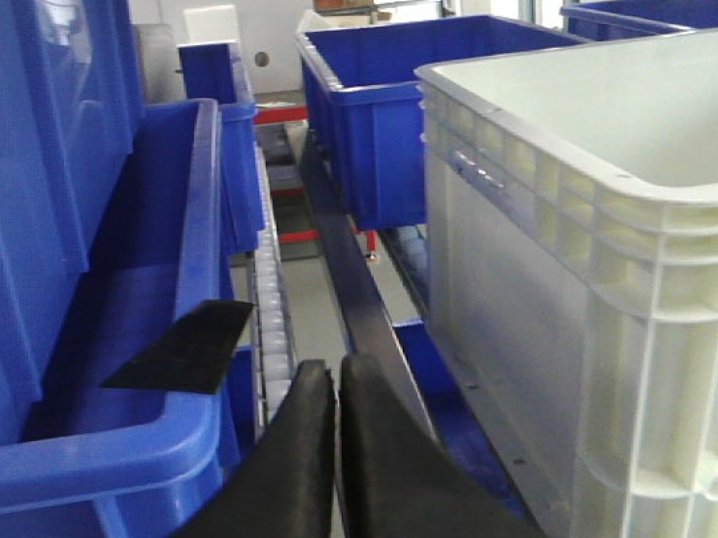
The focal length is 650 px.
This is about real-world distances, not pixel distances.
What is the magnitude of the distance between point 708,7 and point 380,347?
1050mm

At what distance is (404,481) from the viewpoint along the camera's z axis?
0.269 ft

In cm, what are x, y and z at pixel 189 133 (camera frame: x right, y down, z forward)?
(-17.5, -14.0, 66.6)

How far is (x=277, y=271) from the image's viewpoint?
0.735 metres

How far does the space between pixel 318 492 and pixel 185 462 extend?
161 mm

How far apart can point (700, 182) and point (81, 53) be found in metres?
0.504

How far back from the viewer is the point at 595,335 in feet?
0.954

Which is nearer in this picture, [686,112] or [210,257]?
[210,257]

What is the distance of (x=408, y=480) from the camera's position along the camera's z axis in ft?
0.271

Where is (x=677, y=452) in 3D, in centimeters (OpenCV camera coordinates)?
(13.8, 7.9, 29.8)

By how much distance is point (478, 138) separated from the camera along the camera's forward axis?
38.4 cm

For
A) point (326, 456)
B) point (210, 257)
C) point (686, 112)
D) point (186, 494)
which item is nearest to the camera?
point (326, 456)

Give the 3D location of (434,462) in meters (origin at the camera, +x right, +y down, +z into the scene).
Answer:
(0.010, 0.025, 0.087)

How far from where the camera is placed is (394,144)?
0.757m

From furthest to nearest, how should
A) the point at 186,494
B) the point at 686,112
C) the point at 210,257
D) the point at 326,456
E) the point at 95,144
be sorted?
the point at 686,112 → the point at 95,144 → the point at 210,257 → the point at 186,494 → the point at 326,456

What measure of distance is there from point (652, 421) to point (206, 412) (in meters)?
0.188

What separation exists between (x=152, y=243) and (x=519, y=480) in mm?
427

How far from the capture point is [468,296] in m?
0.480

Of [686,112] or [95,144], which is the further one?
[686,112]

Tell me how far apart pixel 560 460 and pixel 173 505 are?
226 mm

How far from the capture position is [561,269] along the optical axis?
330 mm

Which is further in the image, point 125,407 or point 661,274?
point 125,407

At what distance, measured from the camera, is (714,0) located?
1.201m
